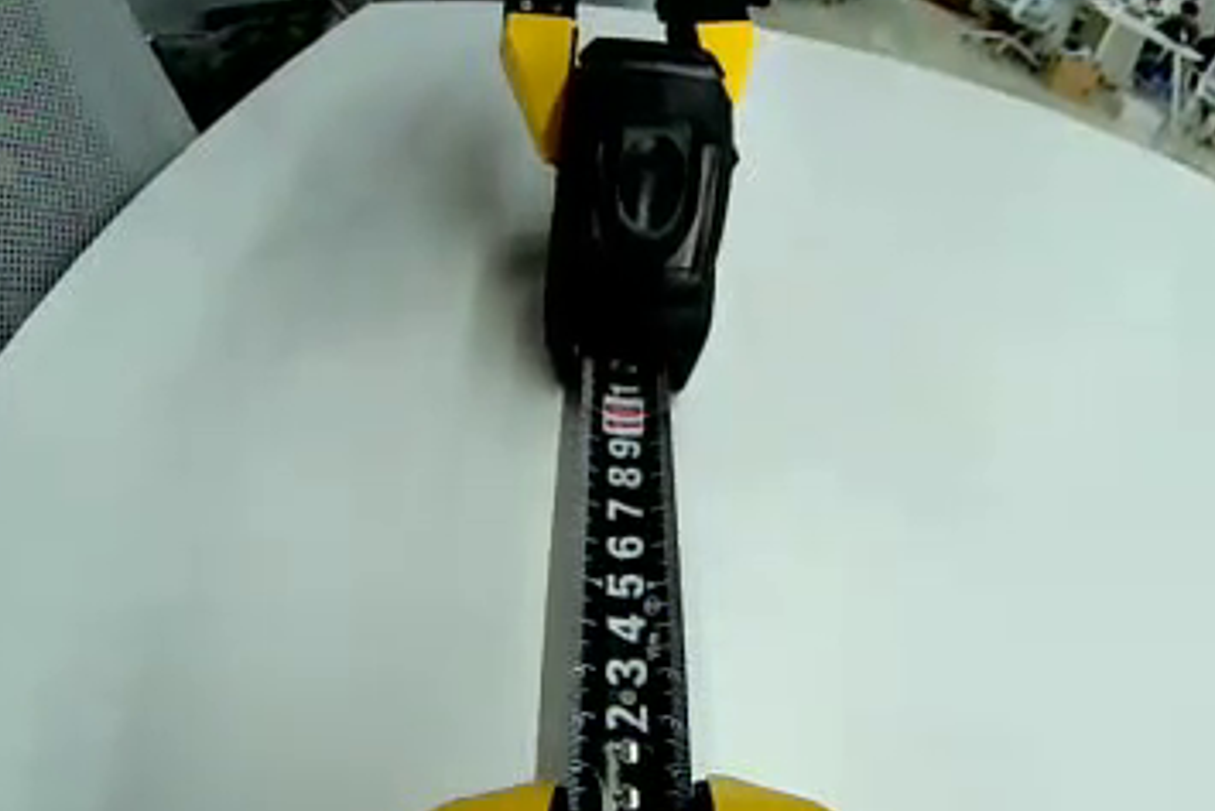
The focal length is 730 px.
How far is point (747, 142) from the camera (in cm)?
34.9
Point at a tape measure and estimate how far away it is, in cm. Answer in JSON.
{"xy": [628, 785], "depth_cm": 12.0}
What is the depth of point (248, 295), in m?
0.221
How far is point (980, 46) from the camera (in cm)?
362.7
